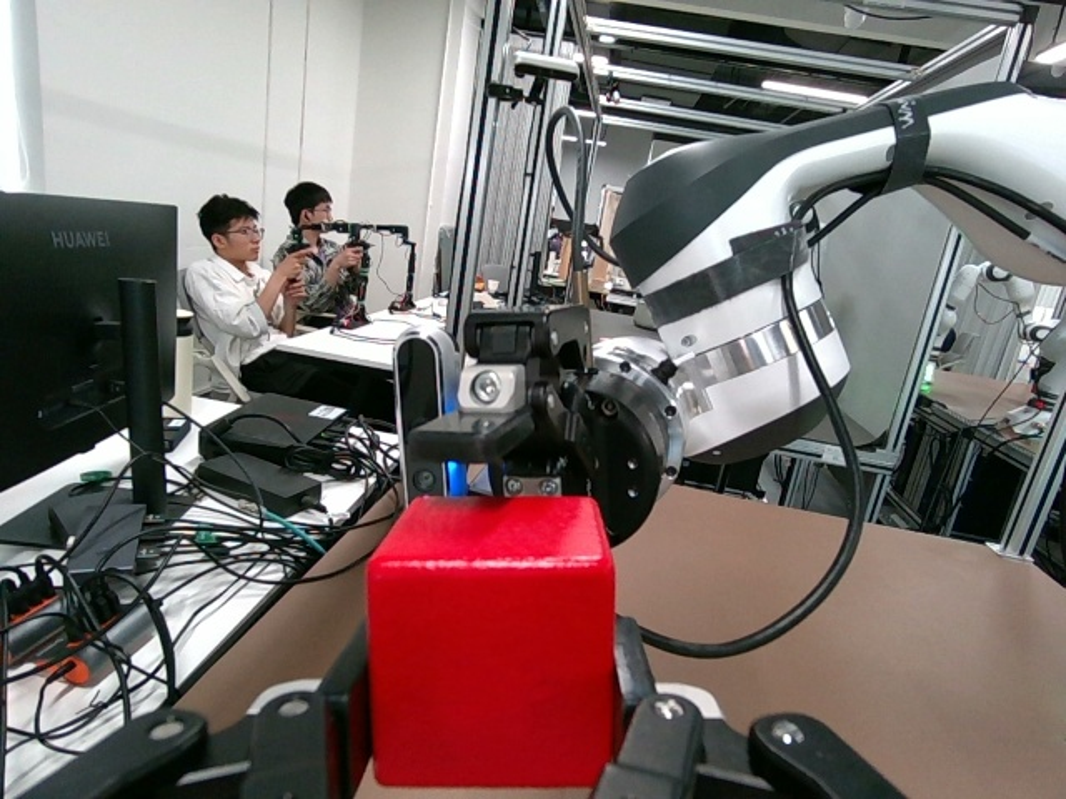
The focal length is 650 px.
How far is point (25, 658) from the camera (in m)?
0.580
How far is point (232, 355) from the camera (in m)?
2.397
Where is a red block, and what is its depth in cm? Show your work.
Location: (490, 591)
Endpoints: (368, 642), (612, 642)
Size in pixels = 612 - 368 = 244 px
Actual size ~ 4.8 cm
Distance = focal length * actual size / size in pixels = 650 * 4.8 / 244 = 12.8 cm
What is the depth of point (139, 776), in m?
0.096
